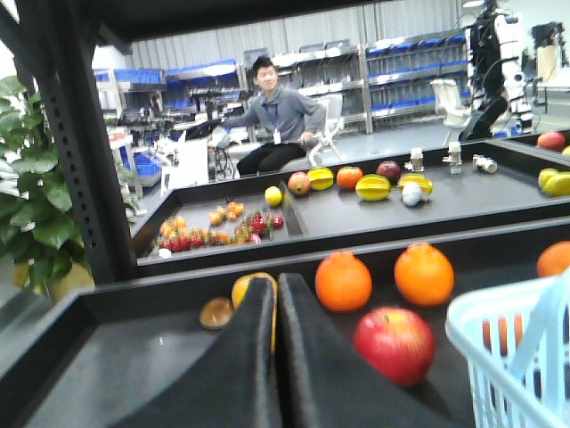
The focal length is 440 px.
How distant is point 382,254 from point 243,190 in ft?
3.474

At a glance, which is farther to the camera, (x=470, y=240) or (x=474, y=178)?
(x=474, y=178)

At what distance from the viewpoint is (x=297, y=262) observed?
830 millimetres

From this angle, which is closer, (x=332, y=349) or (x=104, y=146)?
(x=332, y=349)

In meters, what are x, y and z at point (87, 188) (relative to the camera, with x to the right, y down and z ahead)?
(-0.329, -0.013, 0.799)

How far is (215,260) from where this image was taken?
95.6 centimetres

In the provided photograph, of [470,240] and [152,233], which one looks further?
[152,233]

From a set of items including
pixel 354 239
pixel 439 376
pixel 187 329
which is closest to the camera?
pixel 439 376

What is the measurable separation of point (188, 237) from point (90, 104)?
529mm

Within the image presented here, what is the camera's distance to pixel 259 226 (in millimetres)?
1282

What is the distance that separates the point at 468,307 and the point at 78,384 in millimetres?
555

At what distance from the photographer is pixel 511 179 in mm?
1409

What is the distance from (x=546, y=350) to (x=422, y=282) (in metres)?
0.342

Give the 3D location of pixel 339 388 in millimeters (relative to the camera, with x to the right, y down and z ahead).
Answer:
(10, 29, 67)

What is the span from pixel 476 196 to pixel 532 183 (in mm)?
199

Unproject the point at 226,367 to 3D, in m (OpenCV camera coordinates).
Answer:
(-0.007, 0.029, 0.075)

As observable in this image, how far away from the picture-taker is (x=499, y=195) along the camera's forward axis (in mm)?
1264

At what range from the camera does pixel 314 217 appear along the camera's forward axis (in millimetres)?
1328

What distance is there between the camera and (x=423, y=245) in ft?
2.466

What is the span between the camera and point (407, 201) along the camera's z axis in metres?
1.267

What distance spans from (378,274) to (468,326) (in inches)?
15.55

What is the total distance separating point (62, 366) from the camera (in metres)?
0.713

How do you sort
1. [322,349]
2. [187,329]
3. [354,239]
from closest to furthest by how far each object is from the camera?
[322,349]
[187,329]
[354,239]
